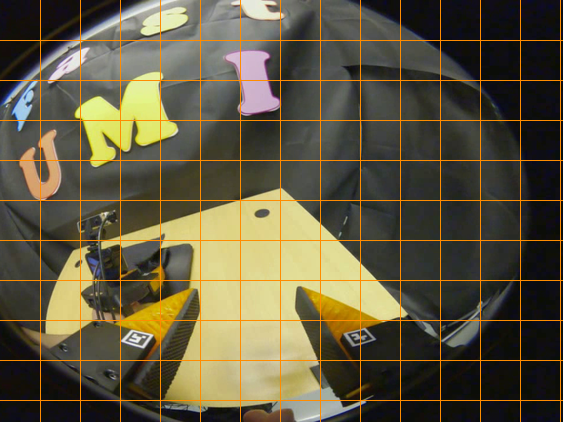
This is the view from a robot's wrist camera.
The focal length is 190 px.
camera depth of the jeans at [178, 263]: 0.442 metres
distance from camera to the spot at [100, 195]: 0.464 metres
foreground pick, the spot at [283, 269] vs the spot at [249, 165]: the spot at [283, 269]
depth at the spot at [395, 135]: 0.627 metres
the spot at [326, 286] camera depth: 0.374 metres
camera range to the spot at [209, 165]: 0.613 metres
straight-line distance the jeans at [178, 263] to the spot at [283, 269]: 0.286 metres
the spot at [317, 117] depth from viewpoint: 0.664 metres
